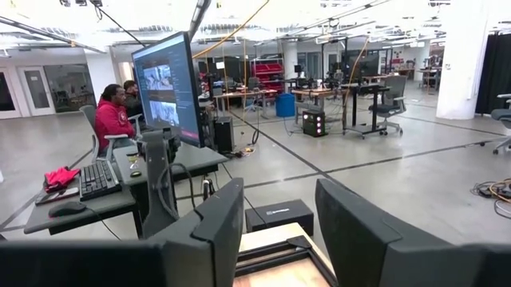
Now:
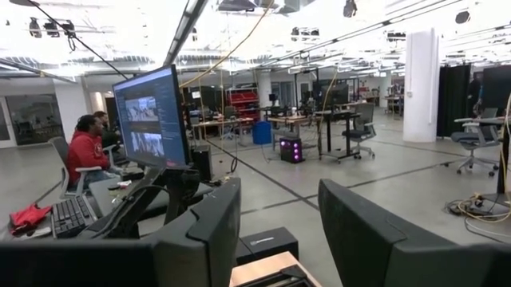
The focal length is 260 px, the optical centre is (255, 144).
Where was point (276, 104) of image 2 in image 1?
[302, 76]
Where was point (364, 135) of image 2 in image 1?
[392, 110]
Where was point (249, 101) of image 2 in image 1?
[274, 72]
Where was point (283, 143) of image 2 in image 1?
[305, 116]
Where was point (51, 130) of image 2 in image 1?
[85, 99]
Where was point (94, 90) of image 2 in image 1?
[122, 60]
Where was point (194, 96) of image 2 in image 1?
[218, 66]
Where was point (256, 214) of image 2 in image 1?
[276, 186]
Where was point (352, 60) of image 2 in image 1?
[386, 28]
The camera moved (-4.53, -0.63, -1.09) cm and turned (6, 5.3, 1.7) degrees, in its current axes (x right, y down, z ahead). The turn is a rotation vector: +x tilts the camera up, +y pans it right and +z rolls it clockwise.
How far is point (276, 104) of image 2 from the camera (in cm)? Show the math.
Same point in image 1: (302, 76)
Lens distortion: small
Without the rotation = (302, 76) rotated by (-6, -5.3, -1.7) degrees = (275, 104)
Disparity in x = 275 - 276 = -1 px, too small to triangulate
Estimated depth ≈ 624.7 cm
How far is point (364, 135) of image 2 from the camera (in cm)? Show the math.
Same point in image 1: (392, 110)
Lens distortion: small
Without the rotation = (392, 110) rotated by (-6, -5.3, -1.7) degrees = (361, 135)
Disparity in x = 361 - 364 = -3 px, too small to triangulate
Estimated depth ≈ 527.9 cm
